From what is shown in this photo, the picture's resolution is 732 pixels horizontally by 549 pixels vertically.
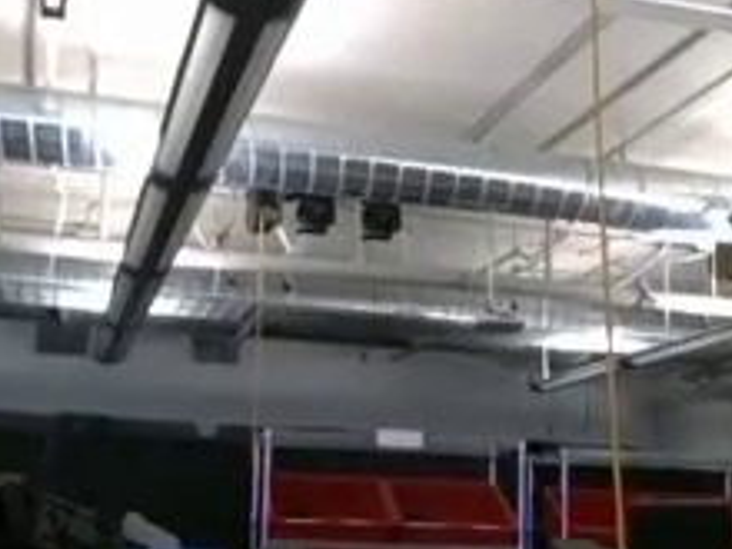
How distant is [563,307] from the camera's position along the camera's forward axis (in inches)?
209.95

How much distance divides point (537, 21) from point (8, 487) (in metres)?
3.403

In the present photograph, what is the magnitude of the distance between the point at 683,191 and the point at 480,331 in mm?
1205

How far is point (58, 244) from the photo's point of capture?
483.7 centimetres

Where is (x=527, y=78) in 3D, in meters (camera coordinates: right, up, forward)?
(0.597, 0.718, 4.155)

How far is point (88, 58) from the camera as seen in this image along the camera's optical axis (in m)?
3.960

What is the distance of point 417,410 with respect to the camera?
5354 millimetres

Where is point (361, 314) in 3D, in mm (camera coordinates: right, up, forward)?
(-29, -203, 5154)

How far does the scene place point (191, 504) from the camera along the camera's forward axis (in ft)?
15.071

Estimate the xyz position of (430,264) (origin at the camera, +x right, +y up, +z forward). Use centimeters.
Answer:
(30.6, 3.3, 524.1)

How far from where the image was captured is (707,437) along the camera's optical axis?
5.391m

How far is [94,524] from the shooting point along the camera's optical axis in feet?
2.341

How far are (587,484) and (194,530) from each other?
1.811 meters

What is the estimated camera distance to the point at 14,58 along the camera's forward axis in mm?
3976

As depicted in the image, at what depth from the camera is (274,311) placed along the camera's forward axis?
16.849 ft
